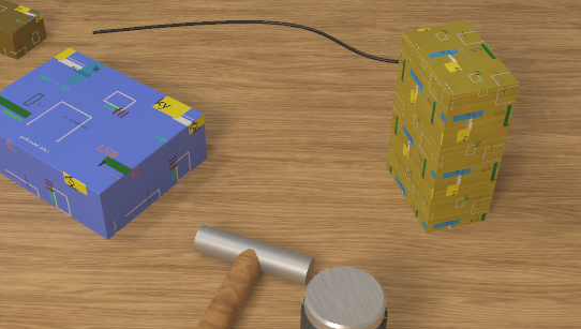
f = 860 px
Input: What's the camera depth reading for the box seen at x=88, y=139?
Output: 83.7 centimetres
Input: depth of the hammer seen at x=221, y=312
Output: 73.0 centimetres
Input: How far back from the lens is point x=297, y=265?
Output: 77.2 centimetres
